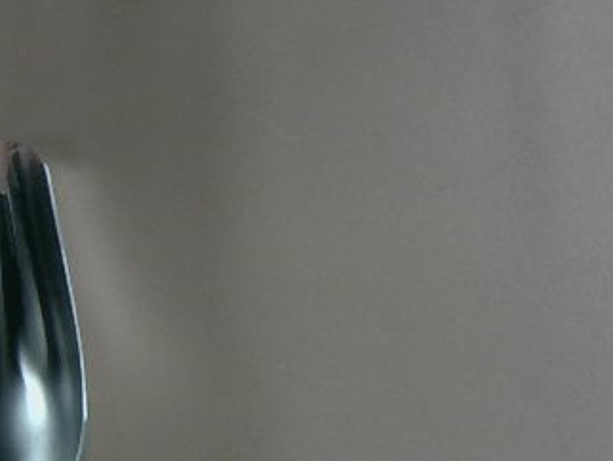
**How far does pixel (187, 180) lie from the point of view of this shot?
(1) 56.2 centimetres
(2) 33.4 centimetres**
2

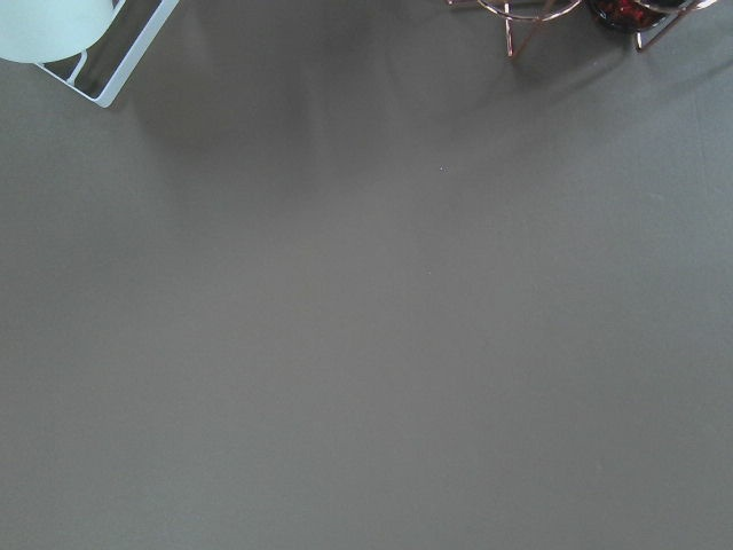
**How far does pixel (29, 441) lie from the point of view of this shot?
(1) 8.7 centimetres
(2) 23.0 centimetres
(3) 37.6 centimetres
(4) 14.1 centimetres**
3

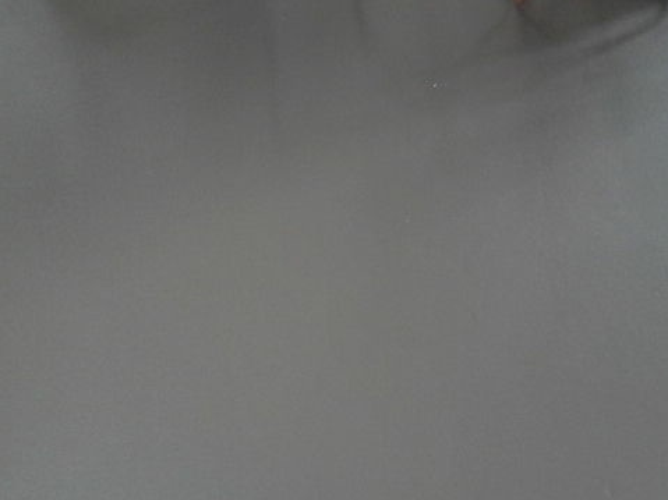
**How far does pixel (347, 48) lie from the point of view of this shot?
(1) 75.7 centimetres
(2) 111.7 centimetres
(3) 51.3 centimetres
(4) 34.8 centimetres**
4

